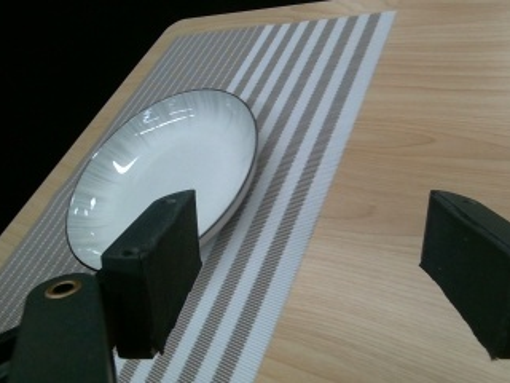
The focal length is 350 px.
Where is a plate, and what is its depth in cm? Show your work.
Pixel: (184, 147)
Opposite edges: (70, 198), (255, 152)
Size in the image = sqrt((255 - 70)^2 + (198 - 152)^2) = 191 px
Real size: about 16.8 cm
Depth = focal length * real size / size in the image = 350 * 16.8 / 191 = 30.8 cm
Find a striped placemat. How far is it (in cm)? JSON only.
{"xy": [297, 67], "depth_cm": 33.8}
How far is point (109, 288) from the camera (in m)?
0.068
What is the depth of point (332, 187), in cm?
24.7
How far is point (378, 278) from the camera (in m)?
0.201
